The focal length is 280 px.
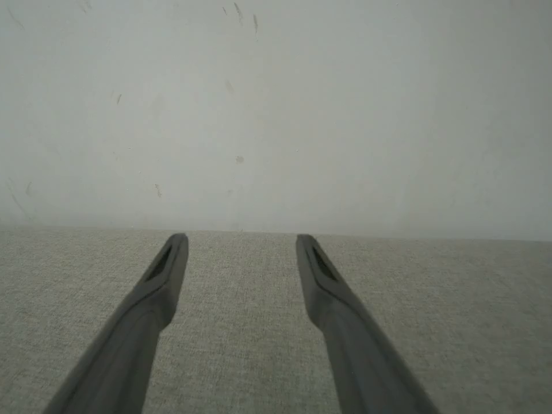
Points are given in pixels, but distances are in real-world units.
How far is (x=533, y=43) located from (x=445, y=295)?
0.289 m

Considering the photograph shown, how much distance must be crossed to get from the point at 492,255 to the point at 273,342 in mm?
220

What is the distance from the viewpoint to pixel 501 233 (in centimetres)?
41.0

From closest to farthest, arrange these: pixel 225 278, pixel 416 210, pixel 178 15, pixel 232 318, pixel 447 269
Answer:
1. pixel 232 318
2. pixel 225 278
3. pixel 447 269
4. pixel 178 15
5. pixel 416 210

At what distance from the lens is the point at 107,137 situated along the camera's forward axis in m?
0.367

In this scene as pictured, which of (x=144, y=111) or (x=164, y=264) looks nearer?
(x=164, y=264)

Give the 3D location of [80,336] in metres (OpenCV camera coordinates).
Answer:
(-0.114, 0.076, 0.152)

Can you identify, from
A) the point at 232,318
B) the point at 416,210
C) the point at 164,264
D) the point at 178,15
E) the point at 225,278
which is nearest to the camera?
the point at 164,264

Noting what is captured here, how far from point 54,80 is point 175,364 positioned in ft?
1.287

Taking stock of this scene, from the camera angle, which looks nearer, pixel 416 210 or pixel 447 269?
pixel 447 269

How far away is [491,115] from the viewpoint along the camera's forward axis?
0.340 metres

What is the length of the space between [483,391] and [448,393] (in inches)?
0.67

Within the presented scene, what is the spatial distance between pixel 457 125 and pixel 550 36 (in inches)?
4.56

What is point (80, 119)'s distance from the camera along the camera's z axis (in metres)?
0.356

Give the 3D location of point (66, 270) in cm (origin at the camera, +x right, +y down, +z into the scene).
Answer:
(-17.2, 5.3, 21.3)

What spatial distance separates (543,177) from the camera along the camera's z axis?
1.221 ft

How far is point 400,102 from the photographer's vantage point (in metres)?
0.336

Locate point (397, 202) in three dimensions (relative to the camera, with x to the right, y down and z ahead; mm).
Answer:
(158, -6, 395)

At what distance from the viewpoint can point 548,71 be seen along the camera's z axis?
0.316 metres

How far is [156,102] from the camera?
0.343 metres

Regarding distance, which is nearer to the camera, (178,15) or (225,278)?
(225,278)

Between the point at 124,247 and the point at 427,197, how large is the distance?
0.368 metres

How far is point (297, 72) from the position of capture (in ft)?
1.061
